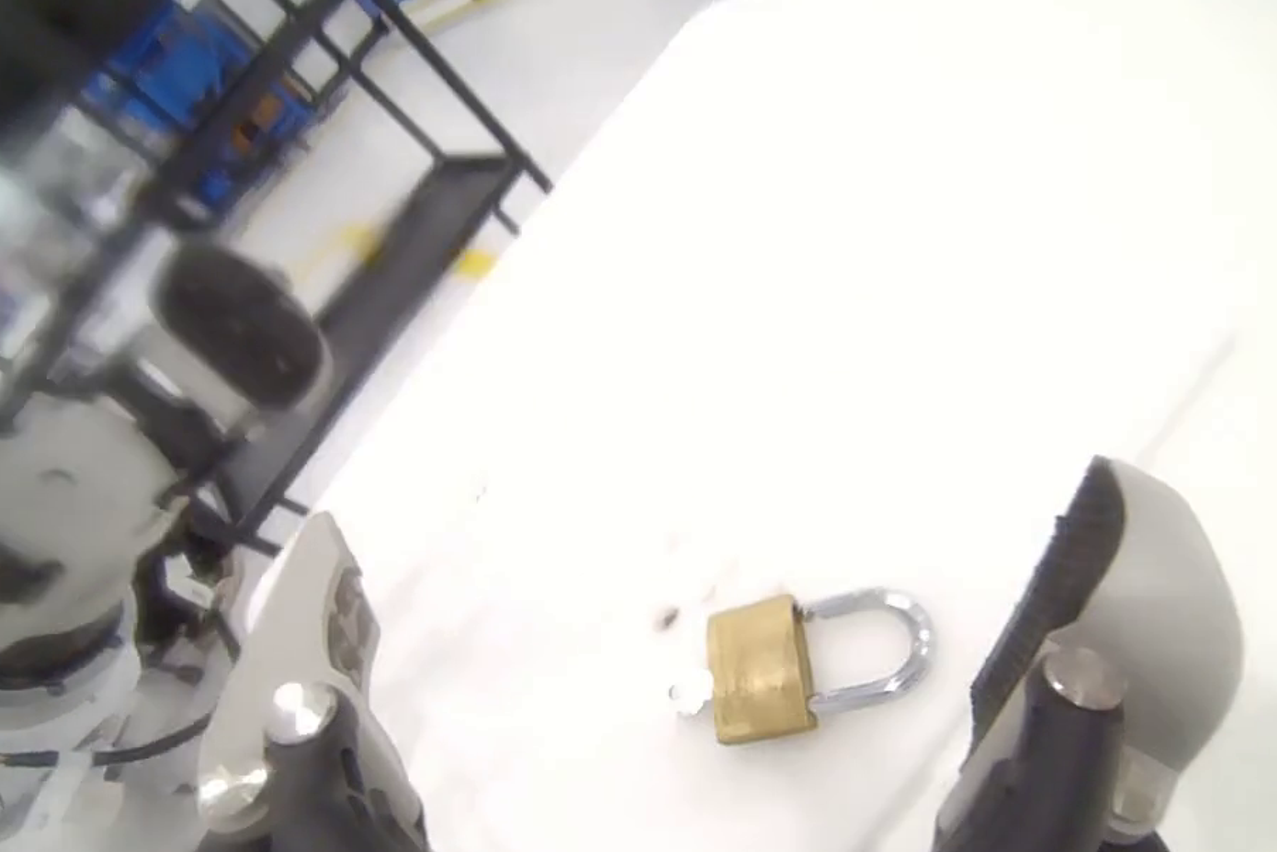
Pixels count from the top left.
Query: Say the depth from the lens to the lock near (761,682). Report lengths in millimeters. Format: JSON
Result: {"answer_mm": 217}
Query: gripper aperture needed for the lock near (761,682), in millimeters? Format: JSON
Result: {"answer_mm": 41}
